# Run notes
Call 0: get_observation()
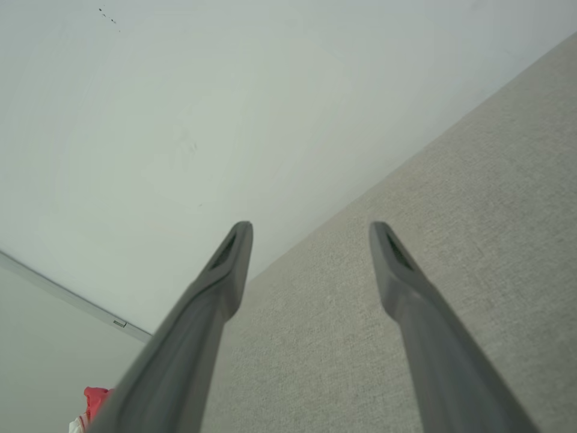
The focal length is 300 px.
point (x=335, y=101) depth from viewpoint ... 54.3 cm
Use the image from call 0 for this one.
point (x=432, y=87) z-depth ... 50.6 cm
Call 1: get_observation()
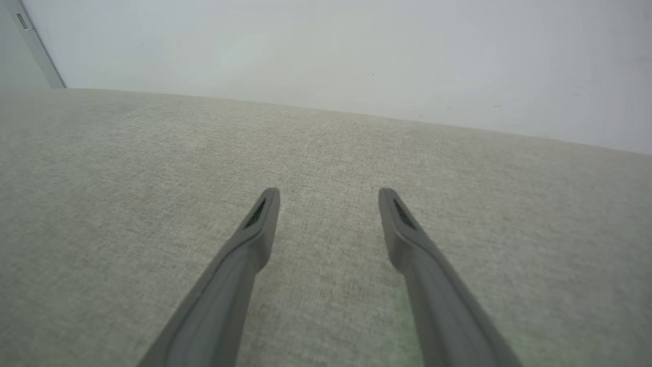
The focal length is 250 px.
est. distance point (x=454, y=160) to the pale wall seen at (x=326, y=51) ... 31.9 cm
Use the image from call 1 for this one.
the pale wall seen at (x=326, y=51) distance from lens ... 41.3 cm
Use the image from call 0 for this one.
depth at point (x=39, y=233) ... 81.8 cm
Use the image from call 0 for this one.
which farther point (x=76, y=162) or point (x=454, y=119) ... Point (x=76, y=162)
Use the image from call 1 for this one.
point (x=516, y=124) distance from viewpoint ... 38.7 cm
